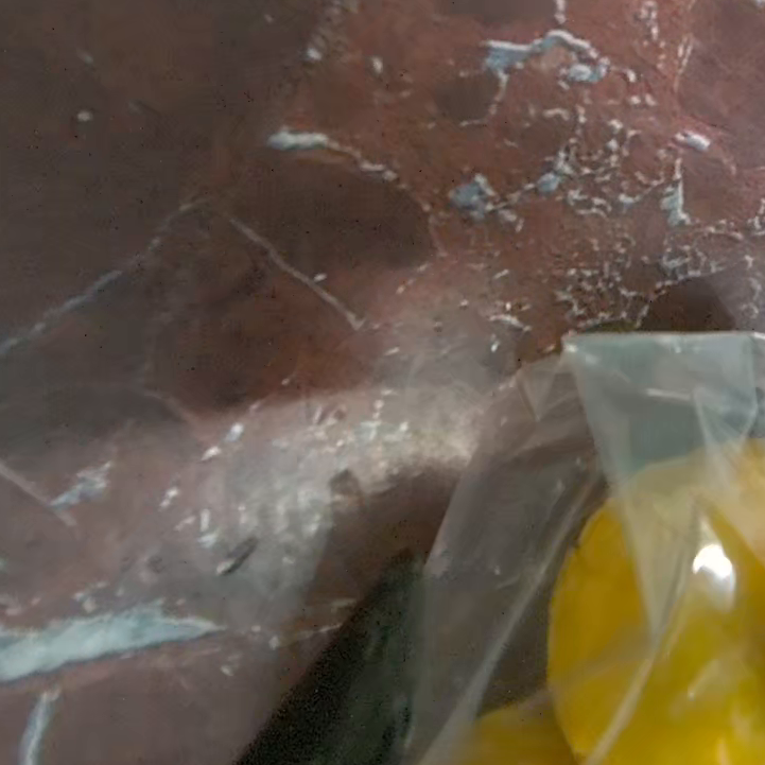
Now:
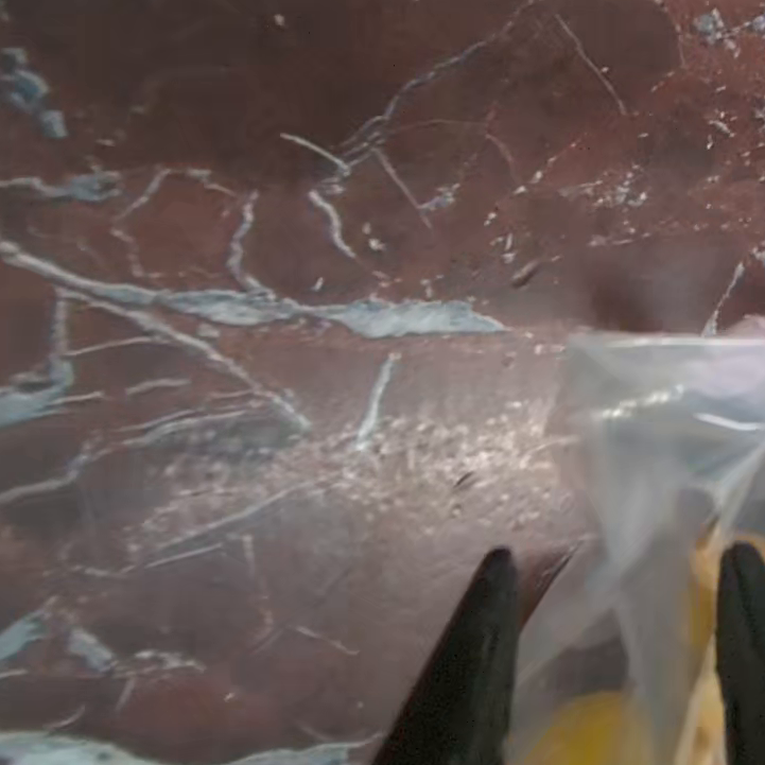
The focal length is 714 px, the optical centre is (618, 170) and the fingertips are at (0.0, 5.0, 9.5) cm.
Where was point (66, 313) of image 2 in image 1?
out of view
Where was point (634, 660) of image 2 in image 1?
out of view
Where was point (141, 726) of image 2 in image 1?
out of view
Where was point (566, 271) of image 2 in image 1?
[299, 541]
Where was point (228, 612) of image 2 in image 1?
out of view
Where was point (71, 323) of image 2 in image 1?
out of view
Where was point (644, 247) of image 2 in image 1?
[415, 489]
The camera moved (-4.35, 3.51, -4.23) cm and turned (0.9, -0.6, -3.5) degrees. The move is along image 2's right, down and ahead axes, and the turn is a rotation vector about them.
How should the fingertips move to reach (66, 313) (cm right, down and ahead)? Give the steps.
Match in image 1: out of view, so can't triangulate
Depth by eye ≈ 12.9 cm
Right of the camera ≈ -10.0 cm
Down from the camera ≈ 2.4 cm
Offset = (right, down, depth) - fingertips = (-10.0, 2.4, 12.9) - (0.0, 5.0, 9.5) = (-10.0, -2.6, 3.4) cm
If I closed now, would that point be between the fingertips? no
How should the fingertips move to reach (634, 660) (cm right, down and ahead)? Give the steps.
Match in image 1: out of view, so can't triangulate
Depth by eye ≈ 16.8 cm
Right of the camera ≈ 0.4 cm
Down from the camera ≈ 10.8 cm
Offset = (right, down, depth) - fingertips = (0.4, 10.8, 16.8) - (0.0, 5.0, 9.5) = (0.4, 5.8, 7.3) cm
If I closed now, would that point be between the fingertips? no
